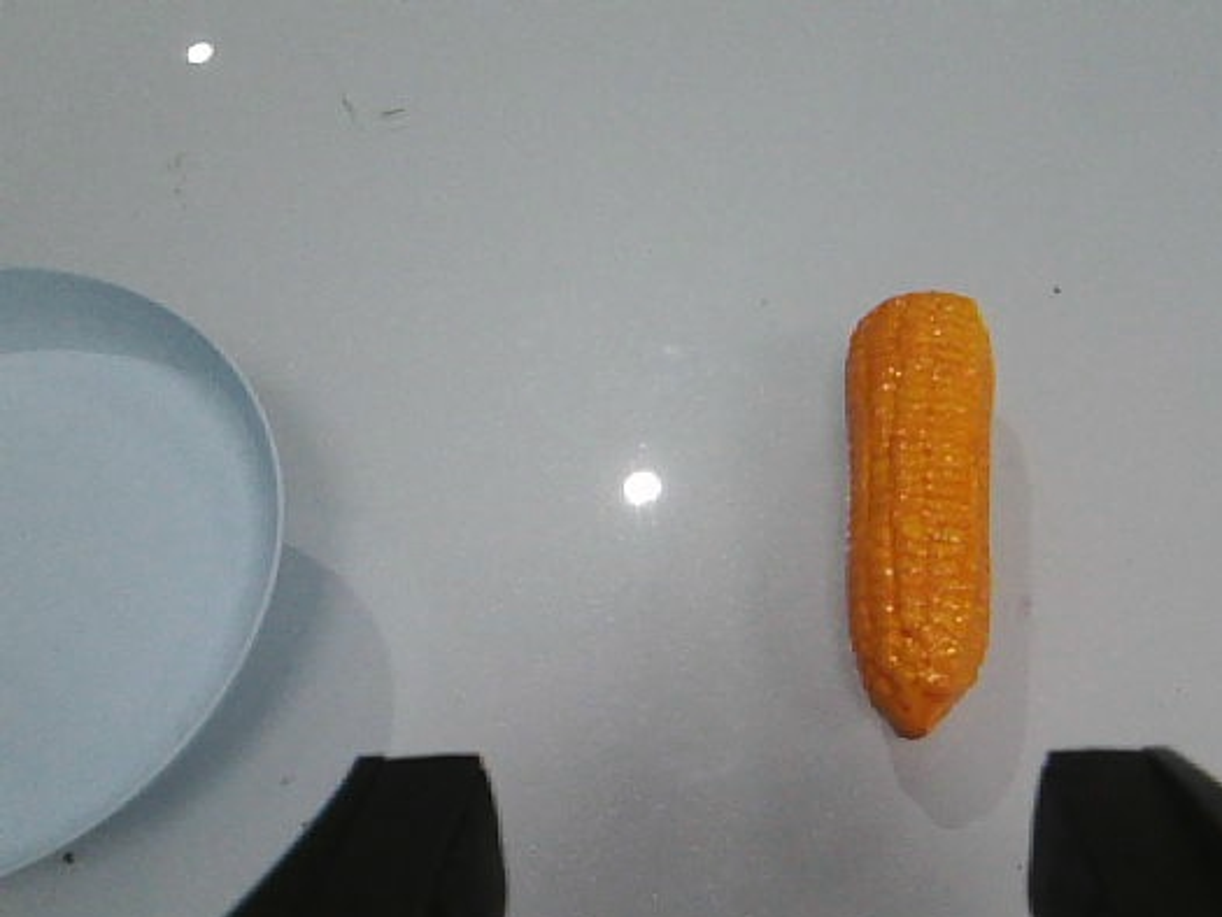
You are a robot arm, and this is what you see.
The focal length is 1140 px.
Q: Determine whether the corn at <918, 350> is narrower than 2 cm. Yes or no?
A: no
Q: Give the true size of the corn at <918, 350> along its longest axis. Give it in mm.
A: Looks like 130 mm.
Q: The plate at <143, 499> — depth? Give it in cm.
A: Close to 39.0 cm.
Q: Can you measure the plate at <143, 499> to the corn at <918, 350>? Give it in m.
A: Estimated: 0.263 m.
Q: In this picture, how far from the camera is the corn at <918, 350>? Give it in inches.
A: About 13.0 in from the camera.
